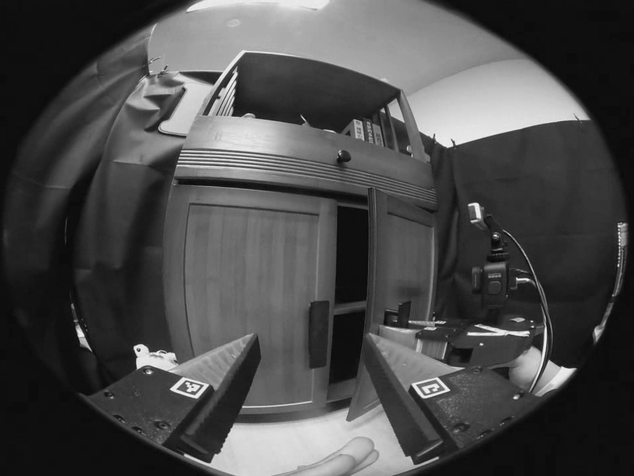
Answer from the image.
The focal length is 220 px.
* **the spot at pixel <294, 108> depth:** 65 centimeters.
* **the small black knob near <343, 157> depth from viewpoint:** 34 centimeters.
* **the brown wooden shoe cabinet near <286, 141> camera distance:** 33 centimeters.
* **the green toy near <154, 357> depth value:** 29 centimeters.
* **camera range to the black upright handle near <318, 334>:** 29 centimeters.
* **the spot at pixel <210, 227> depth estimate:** 28 centimeters.
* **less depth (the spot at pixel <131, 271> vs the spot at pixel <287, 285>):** The spot at pixel <287, 285>.
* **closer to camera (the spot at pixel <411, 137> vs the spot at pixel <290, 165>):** The spot at pixel <290, 165>.
